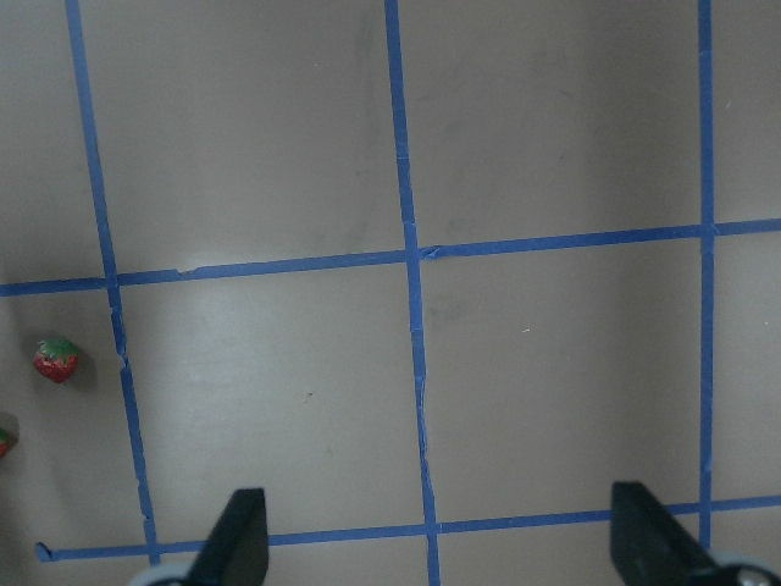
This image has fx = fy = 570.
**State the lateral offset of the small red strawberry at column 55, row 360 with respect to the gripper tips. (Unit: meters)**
Left by 0.277 meters

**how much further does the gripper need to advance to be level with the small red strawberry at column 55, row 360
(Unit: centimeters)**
~27.5 centimeters

